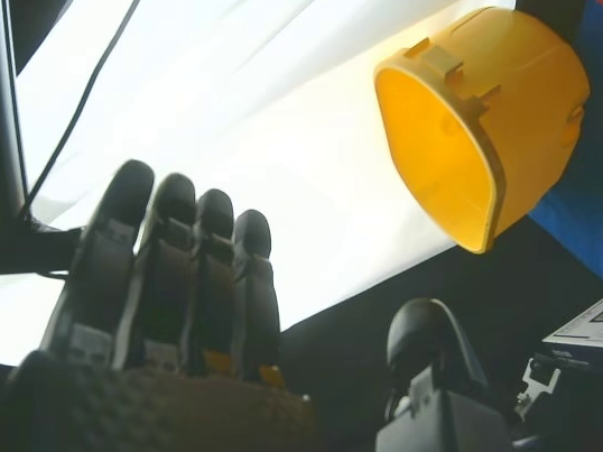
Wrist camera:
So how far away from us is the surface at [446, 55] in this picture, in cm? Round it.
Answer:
28
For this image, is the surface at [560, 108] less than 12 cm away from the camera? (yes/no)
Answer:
No
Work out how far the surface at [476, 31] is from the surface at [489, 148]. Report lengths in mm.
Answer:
92
